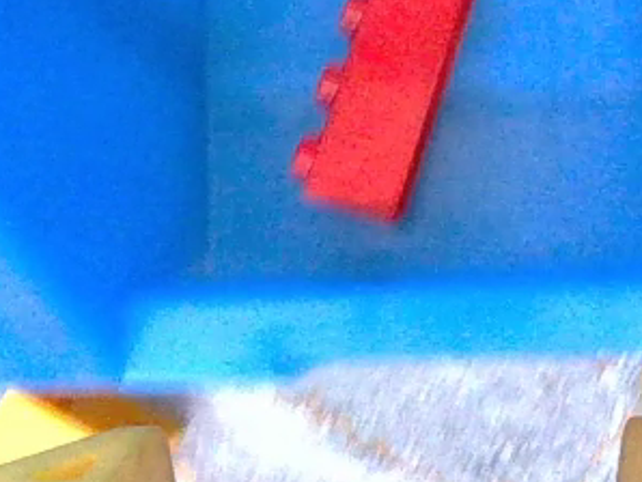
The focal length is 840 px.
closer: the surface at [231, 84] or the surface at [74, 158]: the surface at [74, 158]
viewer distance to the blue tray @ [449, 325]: 14.3 cm
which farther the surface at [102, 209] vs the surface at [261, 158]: the surface at [261, 158]
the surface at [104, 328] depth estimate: 14.5 cm
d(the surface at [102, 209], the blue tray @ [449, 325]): 6.1 cm
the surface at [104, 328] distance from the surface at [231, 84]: 7.9 cm
